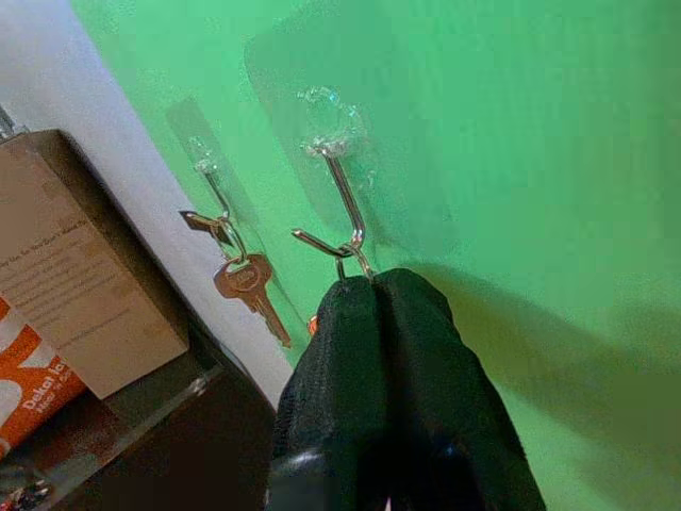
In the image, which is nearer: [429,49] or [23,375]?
[429,49]

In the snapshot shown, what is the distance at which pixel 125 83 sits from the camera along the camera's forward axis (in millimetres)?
225

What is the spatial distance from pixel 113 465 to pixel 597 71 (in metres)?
0.697

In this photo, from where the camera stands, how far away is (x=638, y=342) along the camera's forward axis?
74 millimetres

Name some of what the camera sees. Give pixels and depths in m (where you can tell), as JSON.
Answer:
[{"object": "brass key", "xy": [253, 292], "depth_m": 0.197}, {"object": "clear-backed metal hook", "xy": [338, 202]}]

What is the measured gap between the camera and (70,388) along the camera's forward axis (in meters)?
0.710

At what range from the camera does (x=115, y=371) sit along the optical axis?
0.691 metres

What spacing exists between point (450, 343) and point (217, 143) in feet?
0.438

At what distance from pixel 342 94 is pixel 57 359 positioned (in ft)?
2.572

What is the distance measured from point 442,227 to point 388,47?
38mm

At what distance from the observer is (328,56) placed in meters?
0.091

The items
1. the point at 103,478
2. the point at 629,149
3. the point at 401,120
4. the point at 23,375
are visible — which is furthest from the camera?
the point at 23,375

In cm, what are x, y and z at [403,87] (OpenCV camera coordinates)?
(1.3, -3.1, 8.1)

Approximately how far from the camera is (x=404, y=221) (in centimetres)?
10.2

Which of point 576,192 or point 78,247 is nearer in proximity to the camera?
point 576,192

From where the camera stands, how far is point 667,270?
0.064m

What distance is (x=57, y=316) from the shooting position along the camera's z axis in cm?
64.5

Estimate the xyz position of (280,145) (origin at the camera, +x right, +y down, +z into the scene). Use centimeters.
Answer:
(-1.7, -3.1, 12.6)
